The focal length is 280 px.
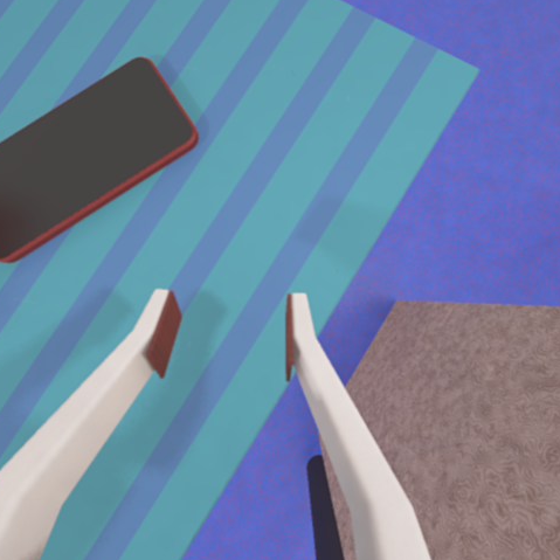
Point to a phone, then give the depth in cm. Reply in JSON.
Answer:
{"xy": [74, 160], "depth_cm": 17.1}

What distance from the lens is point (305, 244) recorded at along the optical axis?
0.172 m

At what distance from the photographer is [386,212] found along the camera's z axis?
0.563 feet

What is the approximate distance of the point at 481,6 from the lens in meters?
1.093

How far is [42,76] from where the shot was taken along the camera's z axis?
18.4cm

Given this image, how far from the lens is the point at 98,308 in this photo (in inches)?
6.85

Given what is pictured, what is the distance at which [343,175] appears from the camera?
0.570 feet

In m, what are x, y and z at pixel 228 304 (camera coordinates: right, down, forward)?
(-0.032, 0.014, 0.171)

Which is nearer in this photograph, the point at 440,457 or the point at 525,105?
the point at 440,457

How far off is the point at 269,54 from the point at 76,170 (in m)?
0.147

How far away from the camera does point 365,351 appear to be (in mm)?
1035

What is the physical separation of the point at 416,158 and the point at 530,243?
1204 mm

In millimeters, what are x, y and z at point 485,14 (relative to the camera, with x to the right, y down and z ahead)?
(837, -1081, 1091)

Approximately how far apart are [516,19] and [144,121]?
1680 millimetres

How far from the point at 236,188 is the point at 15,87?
175 millimetres

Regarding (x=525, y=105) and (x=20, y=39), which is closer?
(x=20, y=39)

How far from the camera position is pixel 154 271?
0.571 feet
